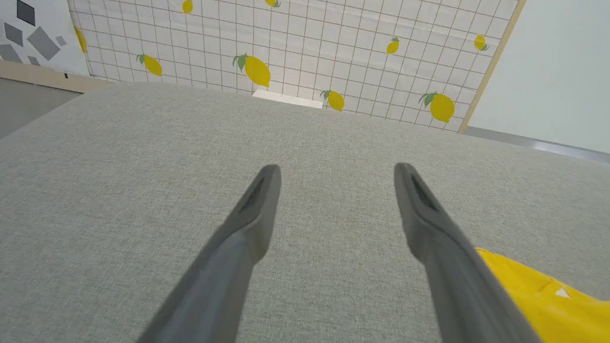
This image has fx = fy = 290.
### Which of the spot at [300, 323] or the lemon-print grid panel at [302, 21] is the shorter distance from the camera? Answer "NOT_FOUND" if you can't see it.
the spot at [300, 323]

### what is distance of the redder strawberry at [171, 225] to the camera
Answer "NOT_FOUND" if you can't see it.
NOT_FOUND

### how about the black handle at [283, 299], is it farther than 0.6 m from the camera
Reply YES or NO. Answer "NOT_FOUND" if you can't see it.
NOT_FOUND

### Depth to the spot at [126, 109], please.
0.361 m

